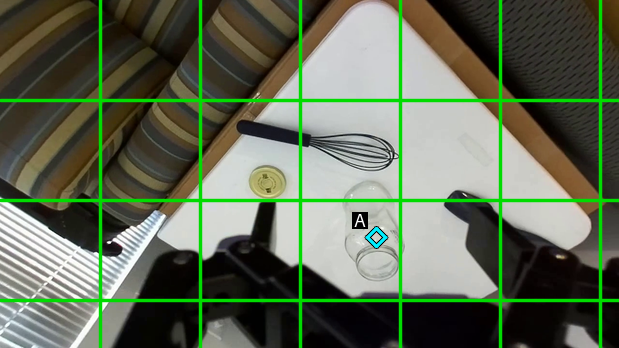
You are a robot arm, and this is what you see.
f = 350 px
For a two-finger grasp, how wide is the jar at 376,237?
about 0.083 meters
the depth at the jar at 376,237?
about 0.506 meters
